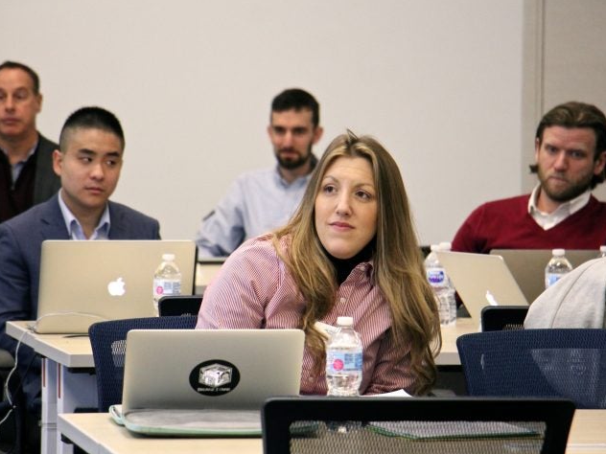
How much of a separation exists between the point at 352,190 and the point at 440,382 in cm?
213

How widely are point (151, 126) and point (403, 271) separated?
7.59 metres

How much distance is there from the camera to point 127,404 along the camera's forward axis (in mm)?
3808

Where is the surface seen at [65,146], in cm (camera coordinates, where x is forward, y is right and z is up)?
(799, -89, 30)

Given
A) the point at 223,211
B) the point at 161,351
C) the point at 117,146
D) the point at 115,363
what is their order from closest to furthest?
the point at 161,351, the point at 115,363, the point at 117,146, the point at 223,211

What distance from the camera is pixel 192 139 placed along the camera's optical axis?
41.6ft

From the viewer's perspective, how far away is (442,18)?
43.9 feet

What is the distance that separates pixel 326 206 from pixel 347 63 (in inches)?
320

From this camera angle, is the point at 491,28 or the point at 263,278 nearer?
the point at 263,278

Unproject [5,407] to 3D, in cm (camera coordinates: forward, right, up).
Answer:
(690, -96, -58)

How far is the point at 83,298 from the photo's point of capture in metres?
6.49

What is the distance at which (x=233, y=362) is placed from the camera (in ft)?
12.3

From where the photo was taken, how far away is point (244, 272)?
192 inches

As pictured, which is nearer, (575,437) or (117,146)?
(575,437)

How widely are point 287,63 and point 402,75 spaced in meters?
0.81

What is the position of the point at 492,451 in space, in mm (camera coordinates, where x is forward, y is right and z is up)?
(2756, 244, -290)

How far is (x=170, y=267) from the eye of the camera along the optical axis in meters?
6.59

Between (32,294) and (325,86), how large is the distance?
19.4ft

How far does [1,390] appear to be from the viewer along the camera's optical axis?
26.3 feet

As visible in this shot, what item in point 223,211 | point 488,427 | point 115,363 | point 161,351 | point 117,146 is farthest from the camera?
point 223,211

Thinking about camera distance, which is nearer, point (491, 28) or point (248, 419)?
point (248, 419)

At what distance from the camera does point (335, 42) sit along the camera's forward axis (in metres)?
13.1

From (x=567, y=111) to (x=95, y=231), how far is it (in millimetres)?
2012
